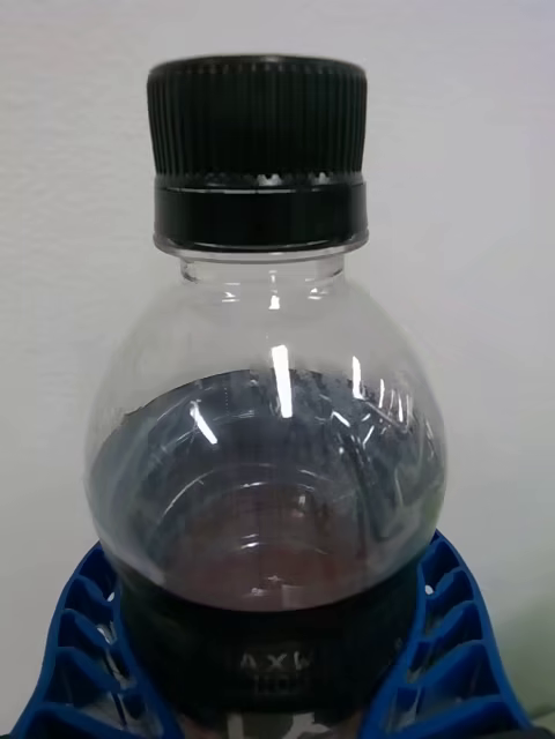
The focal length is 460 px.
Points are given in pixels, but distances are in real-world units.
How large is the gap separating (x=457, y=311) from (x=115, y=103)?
16.5cm

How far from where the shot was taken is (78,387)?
0.637ft

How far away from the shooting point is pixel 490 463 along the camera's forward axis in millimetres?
251

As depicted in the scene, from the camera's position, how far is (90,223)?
17.3 cm

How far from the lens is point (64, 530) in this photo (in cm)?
21.8

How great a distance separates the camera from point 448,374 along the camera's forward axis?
0.221 m

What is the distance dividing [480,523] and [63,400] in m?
0.240

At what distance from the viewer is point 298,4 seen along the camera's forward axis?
0.533 ft

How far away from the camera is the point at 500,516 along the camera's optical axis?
0.271 metres

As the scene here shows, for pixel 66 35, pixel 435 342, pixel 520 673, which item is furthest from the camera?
pixel 520 673

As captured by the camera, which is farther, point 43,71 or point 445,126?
point 445,126

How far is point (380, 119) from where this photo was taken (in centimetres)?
18.0

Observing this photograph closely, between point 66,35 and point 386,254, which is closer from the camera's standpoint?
point 66,35

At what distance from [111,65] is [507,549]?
0.327 m

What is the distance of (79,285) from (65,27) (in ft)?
0.286

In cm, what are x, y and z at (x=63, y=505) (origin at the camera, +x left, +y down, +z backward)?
(10.0, 6.3, -21.3)

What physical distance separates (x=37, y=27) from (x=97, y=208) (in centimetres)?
5.9

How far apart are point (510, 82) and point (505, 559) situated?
26.8 centimetres

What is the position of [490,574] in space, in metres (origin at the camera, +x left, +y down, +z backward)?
(-0.140, 0.133, -0.294)

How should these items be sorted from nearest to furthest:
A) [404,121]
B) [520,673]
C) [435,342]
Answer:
[404,121], [435,342], [520,673]

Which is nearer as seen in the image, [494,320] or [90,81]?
[90,81]

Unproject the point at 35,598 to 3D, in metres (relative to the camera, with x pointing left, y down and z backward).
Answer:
(0.122, 0.116, -0.229)

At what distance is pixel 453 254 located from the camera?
200 millimetres
